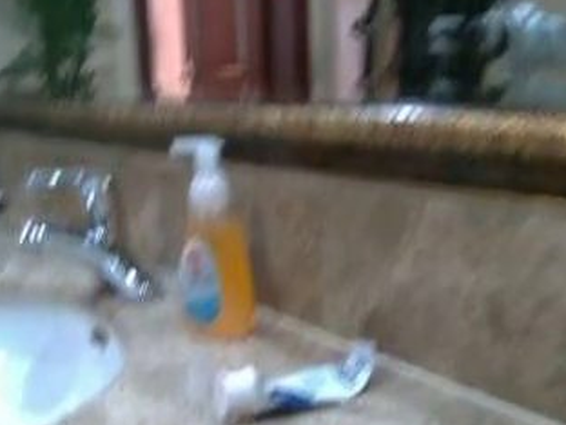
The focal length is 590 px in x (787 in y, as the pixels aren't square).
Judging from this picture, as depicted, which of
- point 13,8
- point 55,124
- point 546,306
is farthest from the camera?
point 13,8

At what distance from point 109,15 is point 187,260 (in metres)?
1.361

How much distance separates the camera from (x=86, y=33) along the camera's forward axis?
1427 mm

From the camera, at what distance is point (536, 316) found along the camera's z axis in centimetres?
44.5

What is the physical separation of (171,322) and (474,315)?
348 millimetres

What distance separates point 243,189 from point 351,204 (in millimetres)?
162

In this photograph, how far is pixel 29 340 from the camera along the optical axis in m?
0.698

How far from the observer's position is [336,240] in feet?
1.942

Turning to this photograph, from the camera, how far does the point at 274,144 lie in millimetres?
635

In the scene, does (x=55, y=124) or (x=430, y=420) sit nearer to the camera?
(x=430, y=420)

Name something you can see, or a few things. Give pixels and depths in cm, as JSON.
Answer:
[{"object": "tube", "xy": [292, 387], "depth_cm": 50.2}, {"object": "chrome tap", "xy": [97, 240], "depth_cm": 75.1}]

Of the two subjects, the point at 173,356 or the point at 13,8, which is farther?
the point at 13,8

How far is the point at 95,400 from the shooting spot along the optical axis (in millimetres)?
524

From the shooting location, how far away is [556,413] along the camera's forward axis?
44.0 centimetres

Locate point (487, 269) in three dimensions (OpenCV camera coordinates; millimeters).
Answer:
(165, 35, 473)

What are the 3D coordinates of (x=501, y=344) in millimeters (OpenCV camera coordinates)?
(177, 80, 469)

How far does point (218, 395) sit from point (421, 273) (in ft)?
0.637

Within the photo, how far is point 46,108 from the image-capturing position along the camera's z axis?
103.8cm
